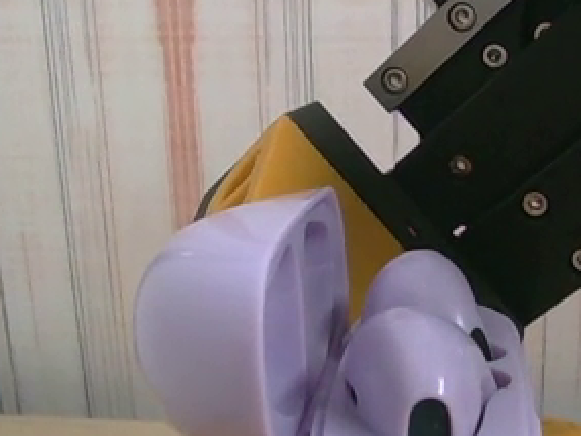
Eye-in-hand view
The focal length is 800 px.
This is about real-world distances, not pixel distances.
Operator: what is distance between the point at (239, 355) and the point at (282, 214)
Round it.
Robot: 2 centimeters
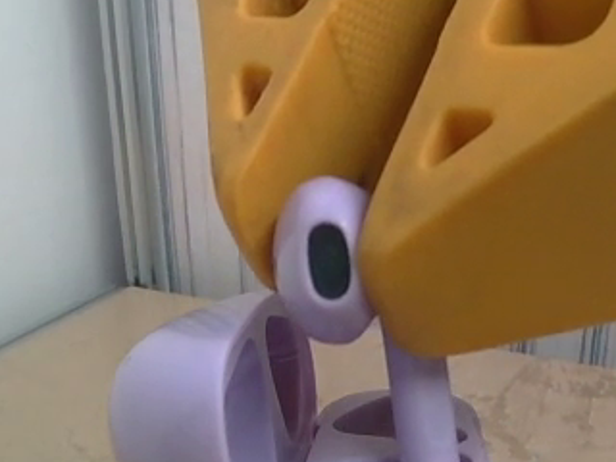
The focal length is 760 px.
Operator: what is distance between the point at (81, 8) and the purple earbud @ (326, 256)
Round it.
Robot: 94 centimeters
